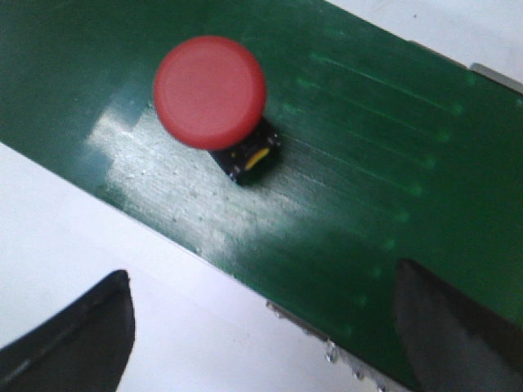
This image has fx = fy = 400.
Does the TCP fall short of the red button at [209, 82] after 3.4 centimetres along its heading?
Yes.

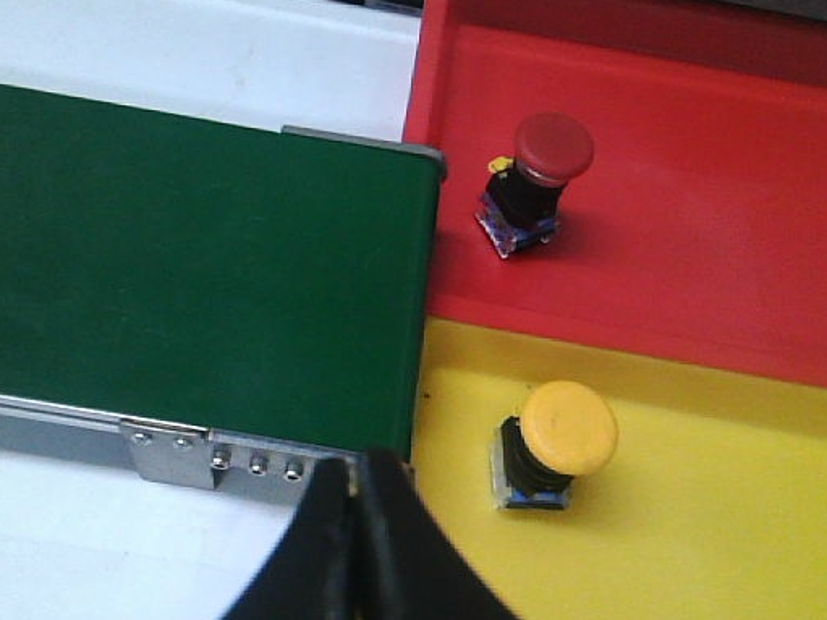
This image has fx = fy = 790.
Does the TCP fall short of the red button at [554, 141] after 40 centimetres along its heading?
No.

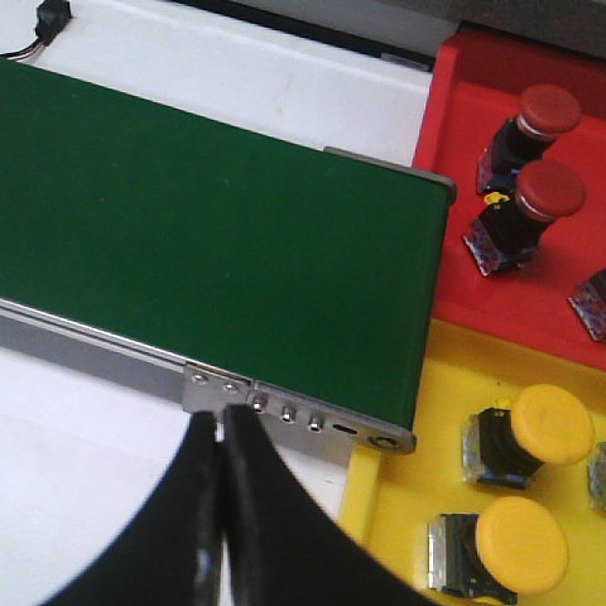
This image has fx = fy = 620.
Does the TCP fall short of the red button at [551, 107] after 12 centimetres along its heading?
Yes.

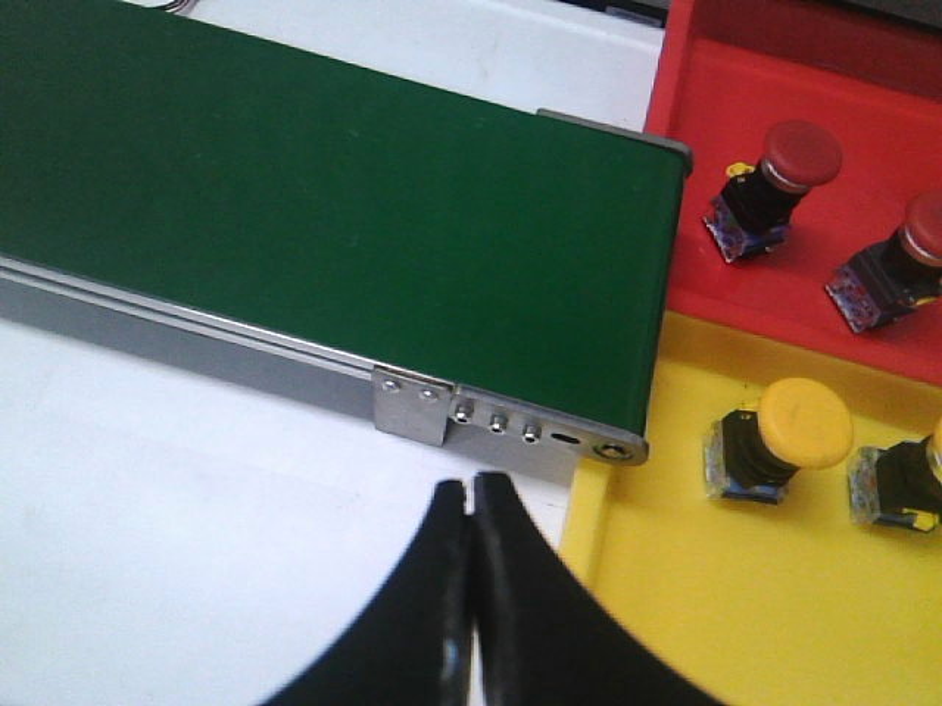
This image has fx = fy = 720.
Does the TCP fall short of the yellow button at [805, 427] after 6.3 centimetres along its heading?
Yes.

